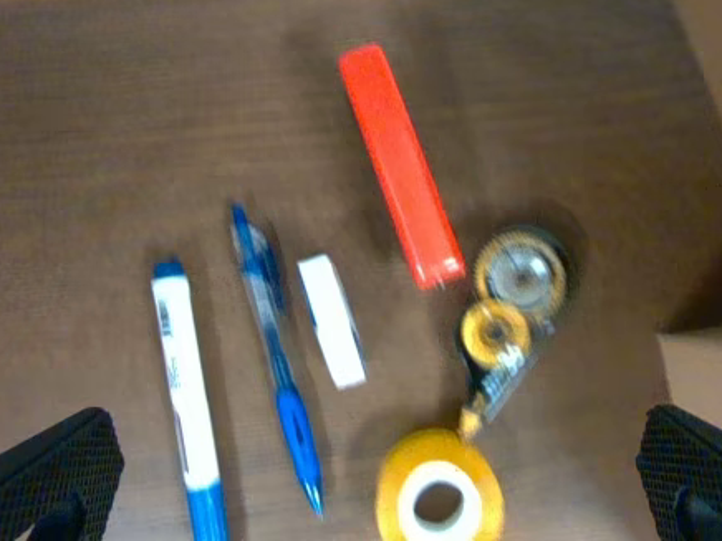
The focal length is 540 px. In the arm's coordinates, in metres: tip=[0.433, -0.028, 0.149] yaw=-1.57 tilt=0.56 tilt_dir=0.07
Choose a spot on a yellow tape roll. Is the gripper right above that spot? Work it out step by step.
Yellow tape roll: pixel (431, 459)
Going straight down, the gripper lands at: (396, 351)
Error right in the image ≈ 0.015 m
Error up in the image ≈ -0.044 m
Image right, in the arm's axes = (cos(yaw), sin(yaw)) = (cos(-1.57), sin(-1.57)) = (0.001, -1.000)
Image up, in the arm's axes = (-sin(yaw), cos(yaw)) = (1.000, 0.001)
Move = error right × image right + error up × image up = 0.015 × (0.001, -1.000) + (-0.044) × (1.000, 0.001) = (-0.044, -0.015) m
New position = tip + move = (0.433, -0.028) + (-0.044, -0.015) = (0.389, -0.043) m
Distance to move = √((-0.044)² + (-0.015)²) = 0.046 m
Lined up (within 0.02 m)? 0.046 ≥ 0.02, so no
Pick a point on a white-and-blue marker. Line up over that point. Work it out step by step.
White-and-blue marker: pixel (171, 285)
Going straight down, the gripper lands at: (396, 351)
Error right in the image ≈ -0.102 m
Error up in the image ≈ 0.030 m
Image right, in the arm's axes = (cos(yaw), sin(yaw)) = (cos(-1.57), sin(-1.57)) = (0.001, -1.000)
Image up, in the arm's axes = (-sin(yaw), cos(yaw)) = (1.000, 0.001)
Move = error right × image right + error up × image up = -0.102 × (0.001, -1.000) + 0.030 × (1.000, 0.001) = (0.030, 0.102) m
New position = tip + move = (0.433, -0.028) + (0.030, 0.102) = (0.463, 0.074) m
Distance to move = √(0.030² + 0.102²) = 0.106 m
Lined up to begin with (within 0.02 m)? 0.106 ≥ 0.02, so no
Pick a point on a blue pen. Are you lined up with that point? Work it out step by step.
Blue pen: pixel (259, 267)
Going straight down, the gripper lands at: (396, 351)
Error right in the image ≈ -0.064 m
Error up in the image ≈ 0.039 m
Image right, in the arm's axes = (cos(yaw), sin(yaw)) = (cos(-1.57), sin(-1.57)) = (0.001, -1.000)
Image up, in the arm's axes = (-sin(yaw), cos(yaw)) = (1.000, 0.001)
Move = error right × image right + error up × image up = -0.064 × (0.001, -1.000) + 0.039 × (1.000, 0.001) = (0.039, 0.064) m
New position = tip + move = (0.433, -0.028) + (0.039, 0.064) = (0.472, 0.036) m
Distance to move = √(0.039² + 0.064²) = 0.075 m
Lined up (within 0.02 m)? 0.075 ≥ 0.02, so no
